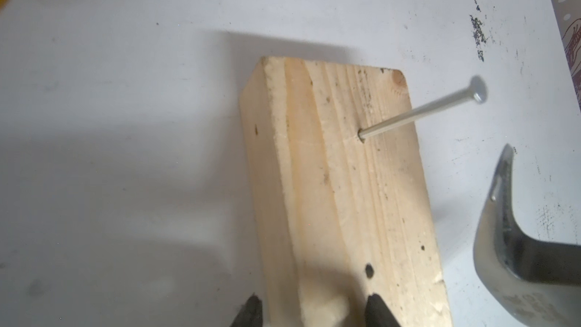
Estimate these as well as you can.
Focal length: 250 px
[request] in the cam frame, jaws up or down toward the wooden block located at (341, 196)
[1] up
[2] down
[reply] 1
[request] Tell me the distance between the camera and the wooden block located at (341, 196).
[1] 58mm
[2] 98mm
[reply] 2
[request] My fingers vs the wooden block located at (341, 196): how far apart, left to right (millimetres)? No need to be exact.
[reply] Right 12mm
